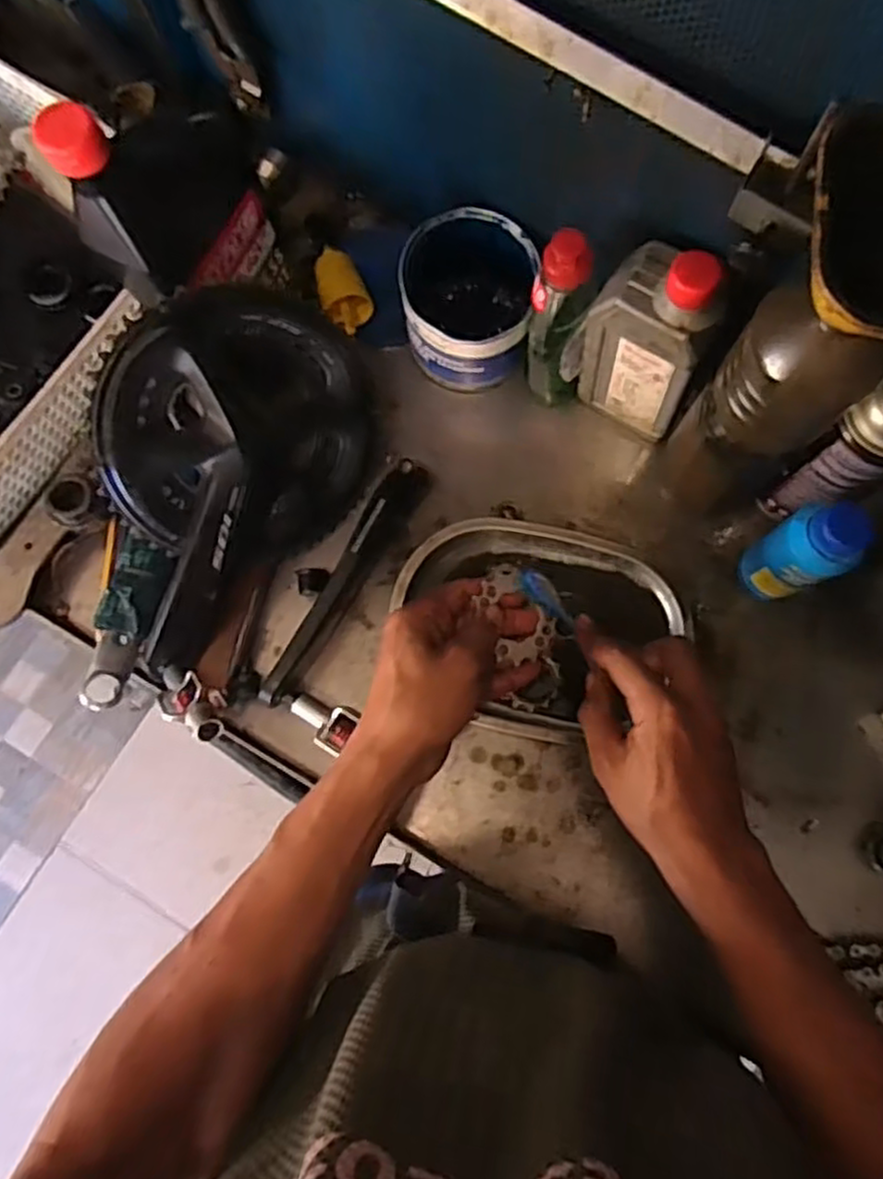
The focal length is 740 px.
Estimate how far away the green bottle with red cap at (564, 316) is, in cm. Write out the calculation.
Endpoints: (577, 229), (541, 399)
Physical size ≈ 12.7 cm
Size in pixels = √((577 − 541)² + (399 − 229)²) = 174 px
Depth = focal length × physical size / size in pixels = 740 × 12.7 / 174 = 54.0 cm
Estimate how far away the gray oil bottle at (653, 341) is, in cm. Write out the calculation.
Endpoints: (697, 249), (613, 420)
Physical size ≈ 13.6 cm
Size in pixels = √((697 − 613)² + (420 − 249)²) = 191 px
Depth = focal length × physical size / size in pixels = 740 × 13.6 / 191 = 52.7 cm
